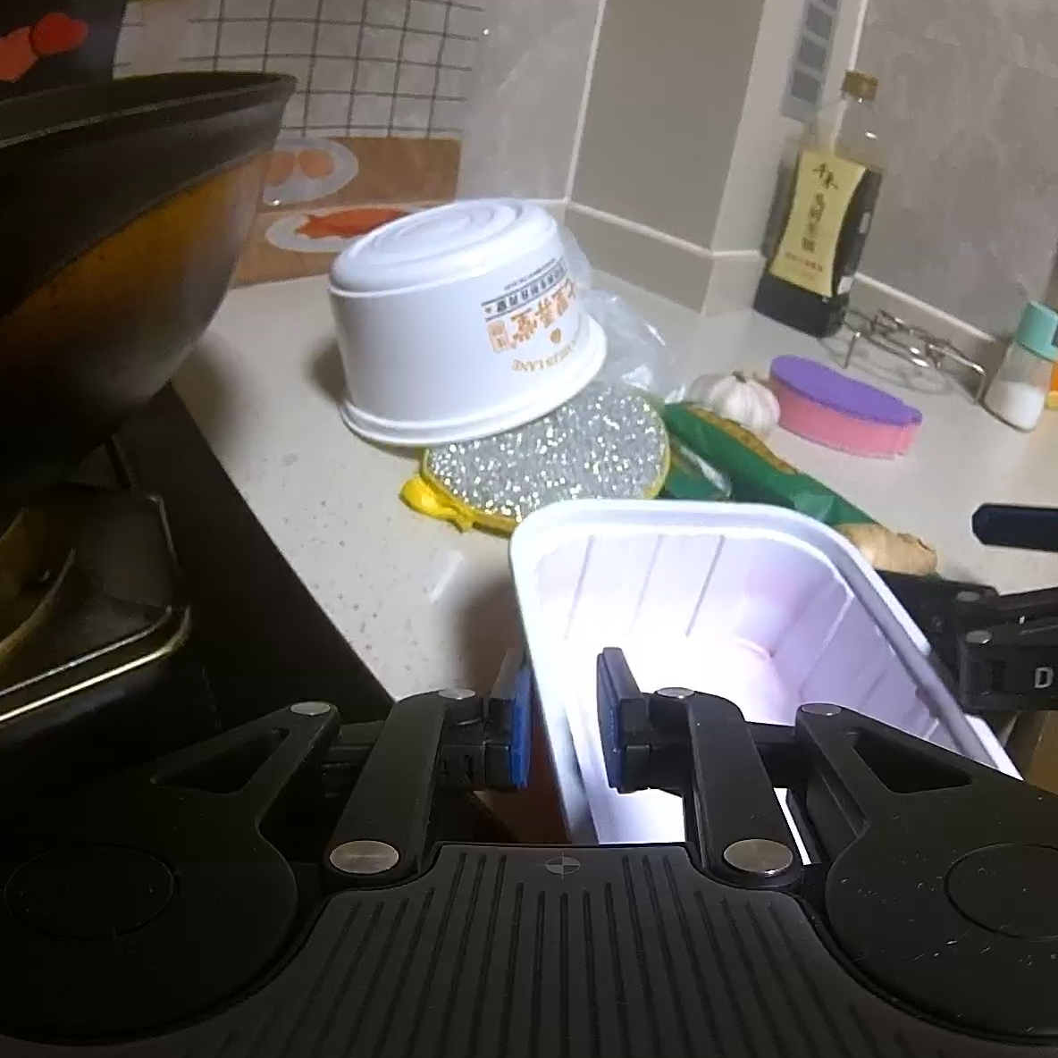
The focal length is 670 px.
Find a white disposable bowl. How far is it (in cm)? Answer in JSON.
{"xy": [466, 329], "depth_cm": 27.4}
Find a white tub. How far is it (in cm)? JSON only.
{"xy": [759, 607], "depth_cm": 21.3}
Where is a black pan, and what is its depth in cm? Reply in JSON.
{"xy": [38, 256], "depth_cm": 8.4}
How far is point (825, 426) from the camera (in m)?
0.40
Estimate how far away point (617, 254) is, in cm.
64.0
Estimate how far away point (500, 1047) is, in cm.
3.7
